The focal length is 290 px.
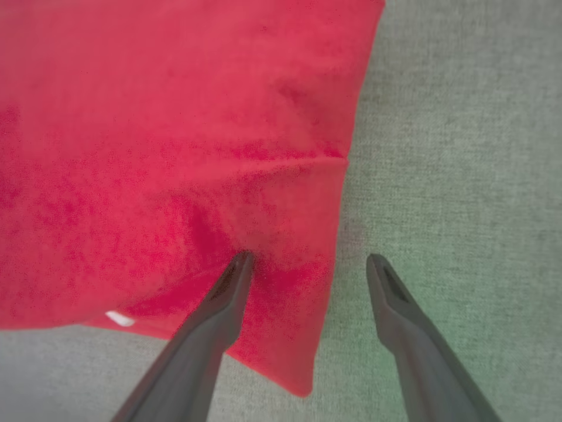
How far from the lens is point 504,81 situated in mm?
98

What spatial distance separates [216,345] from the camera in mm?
74

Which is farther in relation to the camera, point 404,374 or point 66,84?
point 66,84

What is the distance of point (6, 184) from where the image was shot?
0.463ft

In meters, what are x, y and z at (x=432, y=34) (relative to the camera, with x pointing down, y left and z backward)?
(-0.068, -0.058, -0.103)

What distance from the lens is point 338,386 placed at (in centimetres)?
12.4

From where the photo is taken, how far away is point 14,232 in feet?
0.461

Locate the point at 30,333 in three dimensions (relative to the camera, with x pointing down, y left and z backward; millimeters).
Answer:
(64, 131, -155)

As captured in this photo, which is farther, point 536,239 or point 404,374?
point 536,239

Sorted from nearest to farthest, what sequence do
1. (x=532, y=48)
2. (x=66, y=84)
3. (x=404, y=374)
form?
(x=404, y=374), (x=532, y=48), (x=66, y=84)

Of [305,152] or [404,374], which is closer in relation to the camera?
[404,374]

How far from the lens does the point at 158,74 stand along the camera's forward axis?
11.9 cm

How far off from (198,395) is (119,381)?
0.374 ft

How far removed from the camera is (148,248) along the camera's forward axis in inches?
4.83

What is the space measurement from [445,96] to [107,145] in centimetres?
13.7

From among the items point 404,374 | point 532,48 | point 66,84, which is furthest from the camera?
point 66,84

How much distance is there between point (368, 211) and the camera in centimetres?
11.1

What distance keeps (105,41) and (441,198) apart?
0.502 feet

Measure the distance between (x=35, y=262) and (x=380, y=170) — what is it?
6.33 inches

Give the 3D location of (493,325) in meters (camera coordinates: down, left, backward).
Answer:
(0.045, -0.083, -0.104)

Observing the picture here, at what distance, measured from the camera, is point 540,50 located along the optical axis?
0.095 meters

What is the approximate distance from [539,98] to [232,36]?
11.8cm

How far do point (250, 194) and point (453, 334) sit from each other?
0.317 ft
